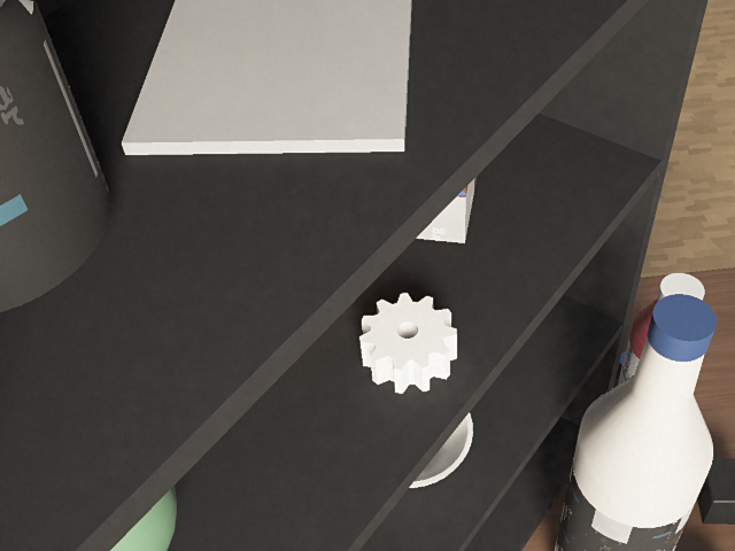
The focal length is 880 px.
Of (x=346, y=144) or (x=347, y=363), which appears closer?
(x=346, y=144)

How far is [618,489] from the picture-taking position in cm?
50.1

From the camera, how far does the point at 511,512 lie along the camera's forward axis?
68.2cm

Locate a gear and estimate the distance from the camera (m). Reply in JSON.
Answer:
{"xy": [408, 342], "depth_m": 0.404}

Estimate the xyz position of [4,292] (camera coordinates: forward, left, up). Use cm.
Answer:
(24.7, 10.2, -0.5)

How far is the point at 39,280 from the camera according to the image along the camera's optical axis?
0.252 meters

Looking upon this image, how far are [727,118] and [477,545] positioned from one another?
6.004 feet

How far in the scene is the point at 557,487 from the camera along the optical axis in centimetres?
69.3

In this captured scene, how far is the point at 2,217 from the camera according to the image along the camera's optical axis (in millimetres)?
232

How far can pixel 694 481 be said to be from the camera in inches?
19.51

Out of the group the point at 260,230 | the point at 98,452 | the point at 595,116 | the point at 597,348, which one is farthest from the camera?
the point at 597,348

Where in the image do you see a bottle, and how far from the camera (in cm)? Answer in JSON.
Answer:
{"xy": [643, 443], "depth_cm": 48.2}

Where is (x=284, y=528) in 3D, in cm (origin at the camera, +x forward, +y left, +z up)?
(36.7, 3.5, -10.5)

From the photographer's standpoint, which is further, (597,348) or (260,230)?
(597,348)

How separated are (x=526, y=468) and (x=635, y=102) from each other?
0.333 meters

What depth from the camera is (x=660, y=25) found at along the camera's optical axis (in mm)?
447

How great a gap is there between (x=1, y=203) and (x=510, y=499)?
54.0cm

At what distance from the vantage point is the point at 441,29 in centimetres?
34.2

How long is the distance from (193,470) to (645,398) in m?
0.240
